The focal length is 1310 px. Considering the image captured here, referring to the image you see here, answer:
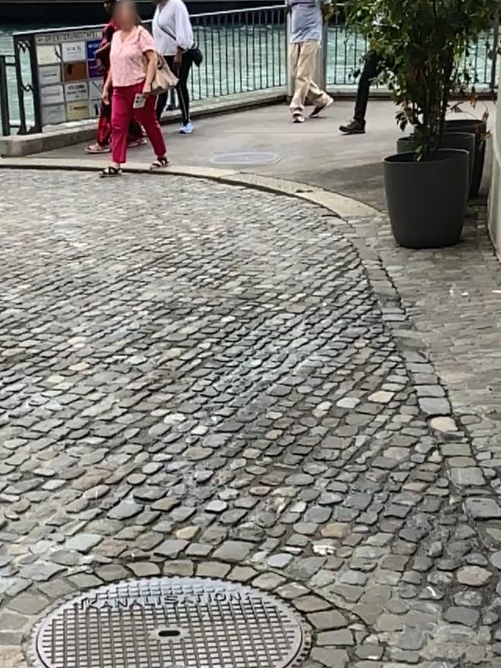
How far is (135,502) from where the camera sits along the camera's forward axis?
4152mm

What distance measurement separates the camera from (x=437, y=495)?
417 cm

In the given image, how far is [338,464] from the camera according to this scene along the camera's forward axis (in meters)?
4.45

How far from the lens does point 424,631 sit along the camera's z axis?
3.32 meters

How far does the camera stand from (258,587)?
357 cm
